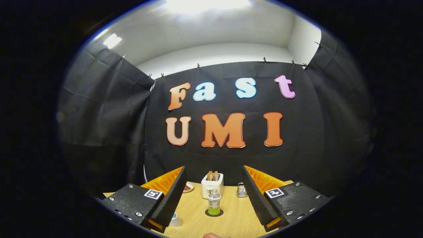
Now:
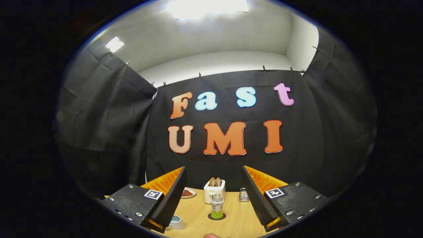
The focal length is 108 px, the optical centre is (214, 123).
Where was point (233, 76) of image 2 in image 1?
[233, 66]
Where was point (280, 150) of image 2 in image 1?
[280, 143]
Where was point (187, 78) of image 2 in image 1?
[185, 69]
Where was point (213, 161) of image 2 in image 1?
[212, 154]
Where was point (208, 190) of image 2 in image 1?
[205, 184]
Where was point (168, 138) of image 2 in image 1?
[165, 130]
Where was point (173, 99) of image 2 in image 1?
[171, 90]
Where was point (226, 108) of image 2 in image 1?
[225, 98]
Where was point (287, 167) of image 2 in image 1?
[286, 162]
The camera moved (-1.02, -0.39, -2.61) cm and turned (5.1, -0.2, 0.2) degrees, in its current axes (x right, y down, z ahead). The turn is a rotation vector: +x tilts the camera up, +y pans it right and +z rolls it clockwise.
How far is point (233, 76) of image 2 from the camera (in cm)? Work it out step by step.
In image 1: (233, 66)
Lens distortion: too large to triangulate
Depth ≈ 109.9 cm
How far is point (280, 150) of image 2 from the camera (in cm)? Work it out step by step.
In image 1: (280, 143)
Lens distortion: too large to triangulate
Depth ≈ 69.3 cm
